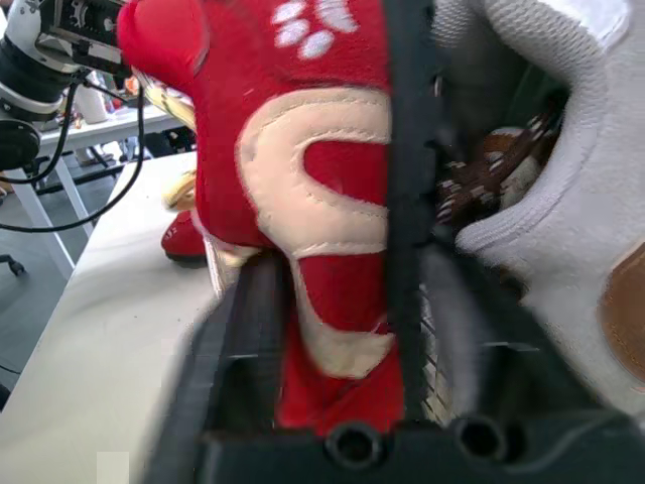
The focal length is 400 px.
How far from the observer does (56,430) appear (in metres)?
0.242

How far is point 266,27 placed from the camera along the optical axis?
0.080 meters

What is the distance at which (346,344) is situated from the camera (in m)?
0.094

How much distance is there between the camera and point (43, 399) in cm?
26.3

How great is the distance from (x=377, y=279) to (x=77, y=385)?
0.277m

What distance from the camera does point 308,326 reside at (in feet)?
0.295

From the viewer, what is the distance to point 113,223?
47.3cm

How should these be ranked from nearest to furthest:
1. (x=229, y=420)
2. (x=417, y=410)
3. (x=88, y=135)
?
(x=229, y=420)
(x=417, y=410)
(x=88, y=135)

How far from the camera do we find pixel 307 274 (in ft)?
0.273

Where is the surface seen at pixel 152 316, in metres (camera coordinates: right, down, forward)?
(-0.146, 0.062, 0.327)

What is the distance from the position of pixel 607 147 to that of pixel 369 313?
0.186 ft

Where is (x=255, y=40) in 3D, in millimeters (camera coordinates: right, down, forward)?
(-15, -42, 80)

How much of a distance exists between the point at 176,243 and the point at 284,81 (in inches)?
13.26

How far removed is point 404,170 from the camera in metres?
0.081

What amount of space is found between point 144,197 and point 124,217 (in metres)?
0.058

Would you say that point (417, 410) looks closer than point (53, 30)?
Yes

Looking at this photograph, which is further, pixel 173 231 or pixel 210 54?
pixel 173 231

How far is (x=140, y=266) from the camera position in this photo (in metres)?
0.394

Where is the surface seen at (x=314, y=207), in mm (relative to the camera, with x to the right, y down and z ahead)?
(-2, -7, 79)

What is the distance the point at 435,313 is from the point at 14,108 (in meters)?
0.430

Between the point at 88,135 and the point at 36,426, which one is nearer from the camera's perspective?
the point at 36,426

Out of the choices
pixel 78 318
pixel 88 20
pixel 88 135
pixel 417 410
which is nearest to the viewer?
pixel 417 410
